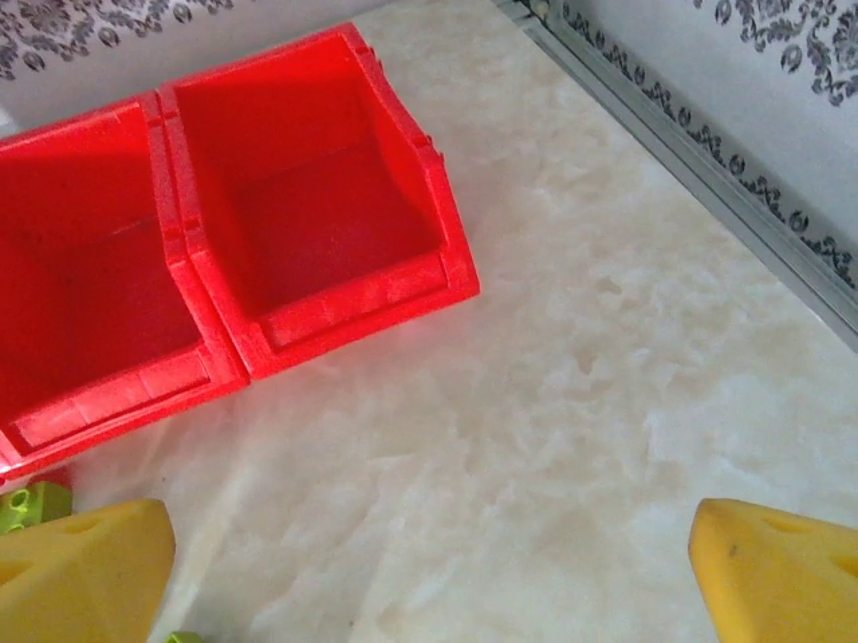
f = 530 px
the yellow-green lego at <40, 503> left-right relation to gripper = left
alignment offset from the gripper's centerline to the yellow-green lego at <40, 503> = 18.2 cm left, 10.8 cm down
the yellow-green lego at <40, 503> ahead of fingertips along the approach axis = 11.7 cm
